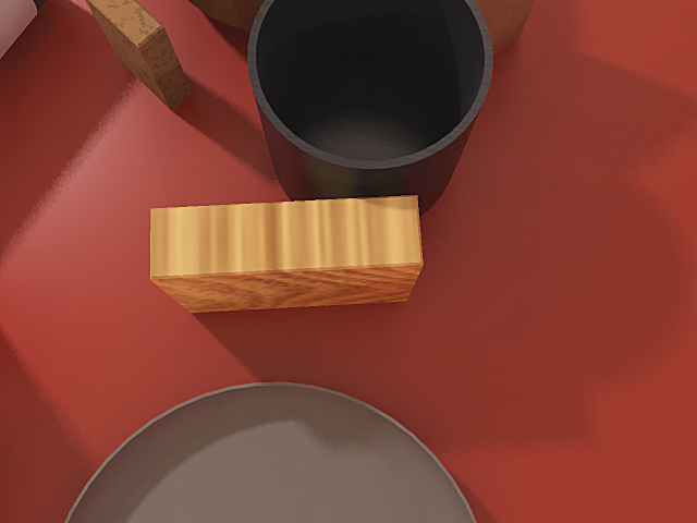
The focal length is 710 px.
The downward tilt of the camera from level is 76°.
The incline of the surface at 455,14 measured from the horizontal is 90°.
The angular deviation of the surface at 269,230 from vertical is 90°.
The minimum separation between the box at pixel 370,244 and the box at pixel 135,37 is 7 cm.
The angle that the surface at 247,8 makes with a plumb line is 9°.
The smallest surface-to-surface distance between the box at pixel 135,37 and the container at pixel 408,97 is 4 cm.
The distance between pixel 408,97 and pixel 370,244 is 10 cm.
